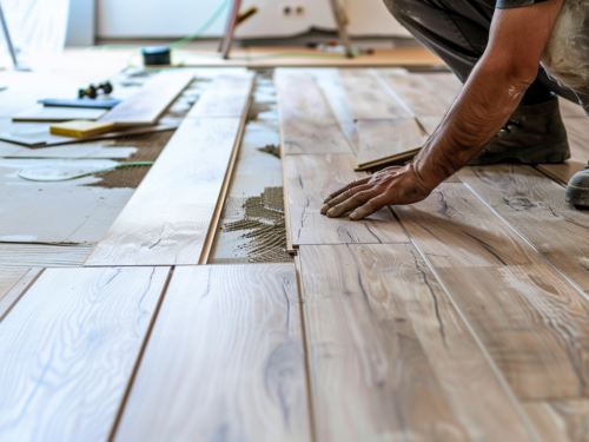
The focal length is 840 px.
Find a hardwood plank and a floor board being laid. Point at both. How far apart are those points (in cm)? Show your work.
Hardwood plank: at (173, 199), depth ≈ 158.1 cm
Floor board being laid: at (312, 196), depth ≈ 159.9 cm
Offset in the image plane ≈ 26.2 cm
Depth offset = 159.9 - 158.1 = 1.8 cm
Distance = √(offset in the image plane² + depth offset²) = √(26.2² + 1.8²) = 26.3 cm
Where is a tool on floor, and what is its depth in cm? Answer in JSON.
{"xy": [80, 129], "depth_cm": 203.5}
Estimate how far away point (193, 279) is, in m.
1.287
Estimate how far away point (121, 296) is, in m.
1.249
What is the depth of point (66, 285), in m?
1.279
